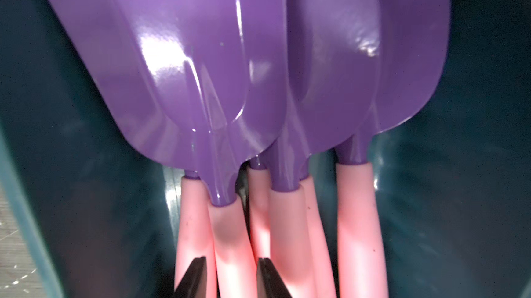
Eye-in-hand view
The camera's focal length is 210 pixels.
If a tool sits on the right side of the pink handle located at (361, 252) in the camera's view and pushes it sideways, will the pink handle move away from the gripper?
A: yes
B: no
Answer: B: no
After mirroring the image horizontally, which of the two has the smaller x coordinate, the pink handle or the purple shovel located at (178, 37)?
A: the purple shovel
B: the pink handle
Answer: B: the pink handle
If you kept only the pixel columns with index below width / 2, would the purple shovel still be visible?
A: yes
B: no
Answer: A: yes
Reading the image from its top edge downward, does the purple shovel come before the pink handle?
A: no
B: yes
Answer: B: yes
Which fits the blank to make this true, farther from or closer to: 'the purple shovel is ___ the camera than the pink handle'?
A: farther from
B: closer to
Answer: B: closer to
